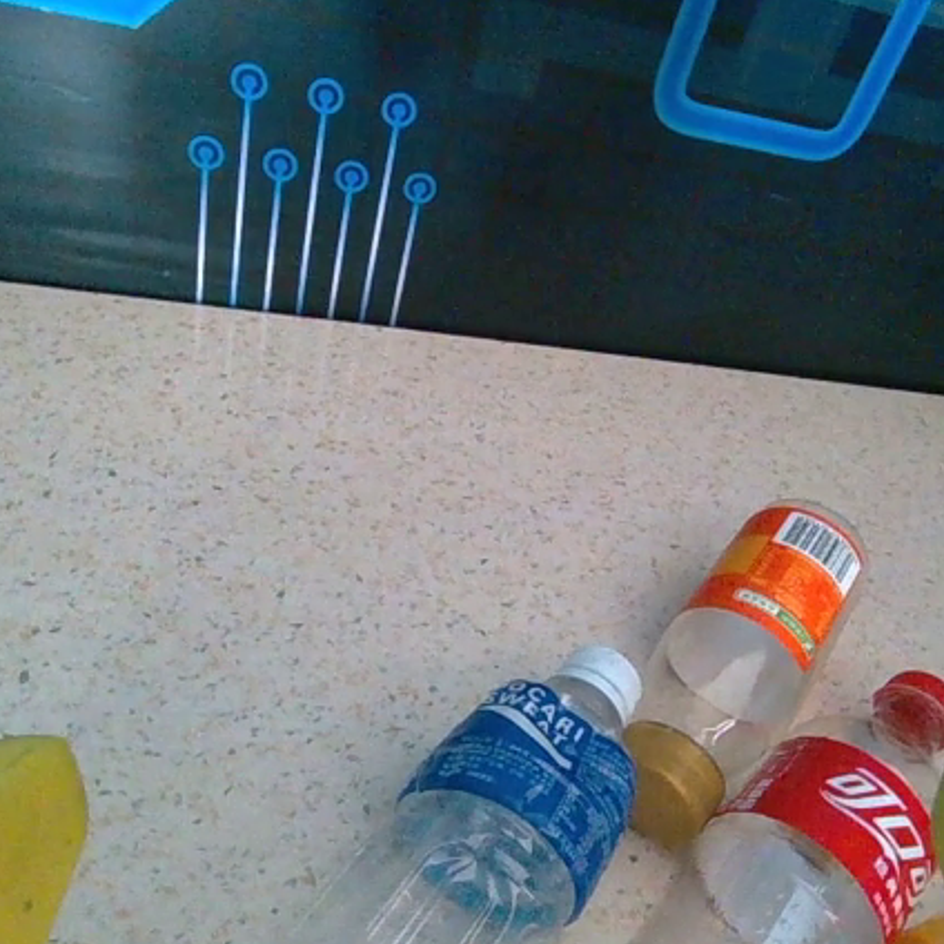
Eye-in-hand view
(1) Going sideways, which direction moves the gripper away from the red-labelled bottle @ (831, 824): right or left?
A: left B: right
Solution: A
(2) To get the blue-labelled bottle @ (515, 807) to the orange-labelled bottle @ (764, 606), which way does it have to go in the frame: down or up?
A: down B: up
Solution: B
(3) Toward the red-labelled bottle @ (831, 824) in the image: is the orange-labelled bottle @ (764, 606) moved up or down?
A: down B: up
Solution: A
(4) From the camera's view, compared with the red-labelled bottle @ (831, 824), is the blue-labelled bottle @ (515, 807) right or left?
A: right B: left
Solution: B
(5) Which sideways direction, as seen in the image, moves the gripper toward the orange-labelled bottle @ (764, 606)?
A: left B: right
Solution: B
